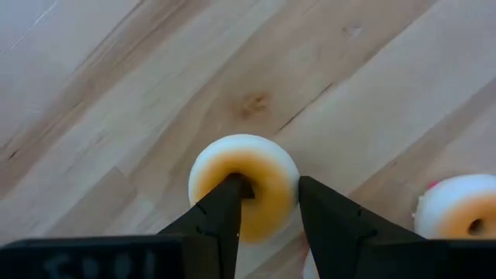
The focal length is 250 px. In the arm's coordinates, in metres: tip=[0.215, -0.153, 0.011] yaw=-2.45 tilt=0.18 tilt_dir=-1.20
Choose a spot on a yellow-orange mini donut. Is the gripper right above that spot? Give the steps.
Yellow-orange mini donut: at (245, 154)
Spot straight below the gripper: (273, 185)
Error right in the image ≈ -0.013 m
Error up in the image ≈ 0.014 m
Image right, in the arm's axes = (cos(yaw), sin(yaw)) = (cos(-2.45), sin(-2.45)) = (-0.770, -0.638)
Image up, in the arm's axes = (-sin(yaw), cos(yaw)) = (0.638, -0.770)
Move = error right × image right + error up × image up = -0.013 × (-0.770, -0.638) + 0.014 × (0.638, -0.770) = (0.019, -0.002) m
New position = tip + move = (0.215, -0.153) + (0.019, -0.002) = (0.234, -0.155) m
Length of the move = √(0.019² + (-0.002)²) = 0.019 m
Lined up (within 0.02 m)? 0.019 < 0.02, so yes
